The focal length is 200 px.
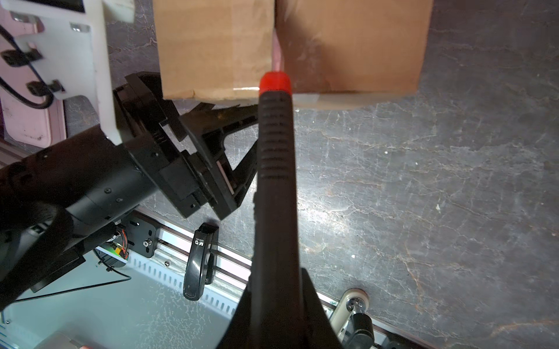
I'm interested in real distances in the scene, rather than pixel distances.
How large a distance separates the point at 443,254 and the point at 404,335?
0.506 ft

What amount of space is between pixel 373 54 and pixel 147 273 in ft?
1.550

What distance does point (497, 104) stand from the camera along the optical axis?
0.711 ft

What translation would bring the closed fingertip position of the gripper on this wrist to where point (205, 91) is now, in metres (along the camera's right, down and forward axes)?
(-0.035, -0.088, 0.008)

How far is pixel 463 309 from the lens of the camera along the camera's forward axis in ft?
0.903

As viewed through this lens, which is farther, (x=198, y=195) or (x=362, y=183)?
(x=362, y=183)

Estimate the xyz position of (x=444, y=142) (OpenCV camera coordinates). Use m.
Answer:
(0.202, -0.031, 0.235)

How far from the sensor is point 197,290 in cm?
29.9

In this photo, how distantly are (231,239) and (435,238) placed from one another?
0.961 ft

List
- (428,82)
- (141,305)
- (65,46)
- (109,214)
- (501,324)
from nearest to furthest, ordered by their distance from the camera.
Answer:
(65,46) < (109,214) < (428,82) < (501,324) < (141,305)

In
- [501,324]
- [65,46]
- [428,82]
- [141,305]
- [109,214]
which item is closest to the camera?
[65,46]

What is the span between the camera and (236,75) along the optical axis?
0.097 meters

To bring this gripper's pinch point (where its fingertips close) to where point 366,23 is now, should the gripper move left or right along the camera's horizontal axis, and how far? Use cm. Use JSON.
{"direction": "right", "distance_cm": 4.1}

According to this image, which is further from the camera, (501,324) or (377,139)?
(501,324)

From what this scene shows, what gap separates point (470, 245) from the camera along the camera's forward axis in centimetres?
25.5

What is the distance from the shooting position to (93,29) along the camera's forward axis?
9.3 cm

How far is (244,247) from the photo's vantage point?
0.323m

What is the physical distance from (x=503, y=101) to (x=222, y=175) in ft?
1.007

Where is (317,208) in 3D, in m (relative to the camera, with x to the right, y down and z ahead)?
(0.059, 0.053, 0.284)

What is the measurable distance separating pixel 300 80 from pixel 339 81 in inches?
0.70

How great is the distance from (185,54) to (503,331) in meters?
0.480

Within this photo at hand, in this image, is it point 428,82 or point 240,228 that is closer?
point 428,82

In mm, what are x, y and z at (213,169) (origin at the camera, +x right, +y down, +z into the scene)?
(-35, 0, 111)

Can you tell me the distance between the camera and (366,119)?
24.6cm

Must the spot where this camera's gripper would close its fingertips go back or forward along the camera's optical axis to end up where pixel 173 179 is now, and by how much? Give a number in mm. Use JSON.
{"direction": "forward", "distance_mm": 24}

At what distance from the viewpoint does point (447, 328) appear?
11.28 inches

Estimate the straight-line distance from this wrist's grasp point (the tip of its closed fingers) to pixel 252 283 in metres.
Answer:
0.043
